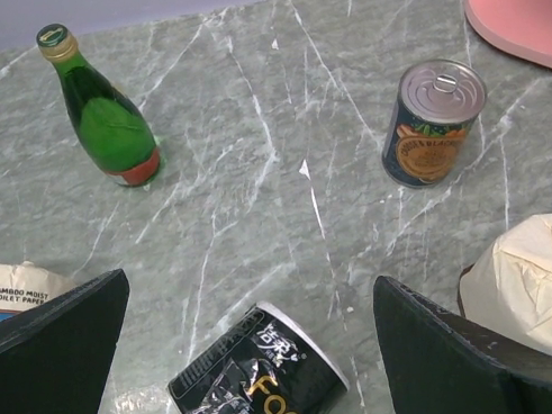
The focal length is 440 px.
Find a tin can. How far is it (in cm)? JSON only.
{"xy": [441, 93], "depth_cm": 38.2}
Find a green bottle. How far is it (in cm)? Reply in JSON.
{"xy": [114, 133], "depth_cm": 41.8}
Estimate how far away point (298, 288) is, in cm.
42.9
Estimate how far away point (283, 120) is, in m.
0.516
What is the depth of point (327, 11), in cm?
58.8
